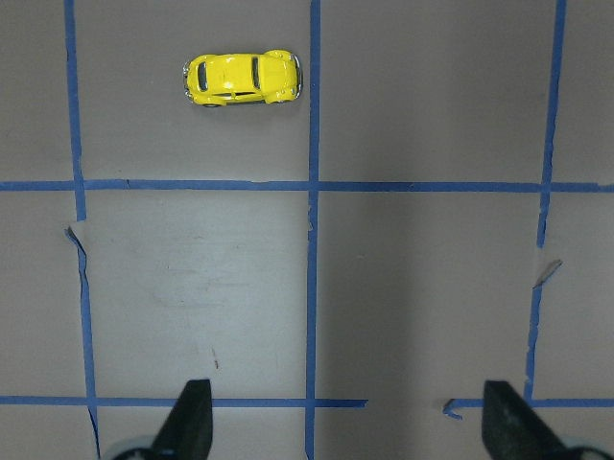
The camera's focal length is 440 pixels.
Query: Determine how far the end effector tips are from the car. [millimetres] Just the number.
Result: 338
